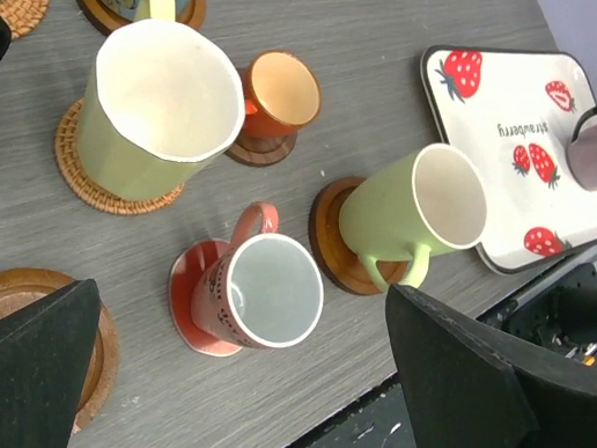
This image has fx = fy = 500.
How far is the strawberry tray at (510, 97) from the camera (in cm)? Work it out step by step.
True size: about 26.6 cm
Edges: (496, 50), (563, 252)
Size in the image = sqrt((563 - 496)^2 + (252 - 50)^2) = 213 px
Distance = focal length * true size / size in the image = 500 * 26.6 / 213 = 62.4 cm
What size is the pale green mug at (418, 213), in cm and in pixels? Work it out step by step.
True size: about 11.3 cm
Edges: (359, 256), (477, 172)
Size in the image = sqrt((477 - 359)^2 + (256 - 172)^2) = 145 px
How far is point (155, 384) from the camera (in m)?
0.343
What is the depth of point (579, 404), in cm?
6.1
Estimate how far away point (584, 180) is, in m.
0.652
